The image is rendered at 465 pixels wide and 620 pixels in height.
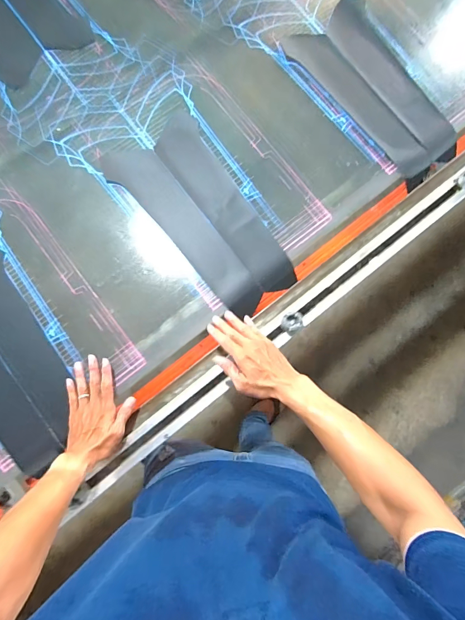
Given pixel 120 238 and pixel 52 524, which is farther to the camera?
pixel 120 238

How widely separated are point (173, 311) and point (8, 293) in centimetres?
33.8

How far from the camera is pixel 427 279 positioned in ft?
5.022

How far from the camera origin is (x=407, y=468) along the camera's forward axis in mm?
418

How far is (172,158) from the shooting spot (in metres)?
0.732

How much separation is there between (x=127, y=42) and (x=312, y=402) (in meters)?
0.873

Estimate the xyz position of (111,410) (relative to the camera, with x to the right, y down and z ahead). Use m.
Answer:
(-0.229, 0.191, 0.639)

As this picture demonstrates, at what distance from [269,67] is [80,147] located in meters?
0.471

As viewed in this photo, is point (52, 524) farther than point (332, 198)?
No

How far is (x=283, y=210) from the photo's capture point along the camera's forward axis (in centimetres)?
72.8

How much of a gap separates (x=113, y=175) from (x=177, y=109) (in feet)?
0.682

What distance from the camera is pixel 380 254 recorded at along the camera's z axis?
705mm

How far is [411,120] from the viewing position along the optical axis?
779 mm

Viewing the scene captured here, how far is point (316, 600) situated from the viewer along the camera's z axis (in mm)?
250

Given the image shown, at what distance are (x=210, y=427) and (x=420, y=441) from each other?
3.015 ft

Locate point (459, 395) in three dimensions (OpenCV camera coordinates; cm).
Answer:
(102.5, 38.7, 151.0)

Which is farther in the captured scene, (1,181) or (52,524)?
(1,181)

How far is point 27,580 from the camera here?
42.0 centimetres

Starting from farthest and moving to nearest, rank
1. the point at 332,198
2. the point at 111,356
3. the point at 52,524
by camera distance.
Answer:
the point at 332,198
the point at 111,356
the point at 52,524

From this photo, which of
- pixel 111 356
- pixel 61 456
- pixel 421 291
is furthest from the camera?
pixel 421 291

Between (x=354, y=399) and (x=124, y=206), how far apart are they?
1.251 metres

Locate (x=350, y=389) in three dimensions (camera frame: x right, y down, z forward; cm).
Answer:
(52.6, 35.3, 148.7)

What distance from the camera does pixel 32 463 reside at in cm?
65.2
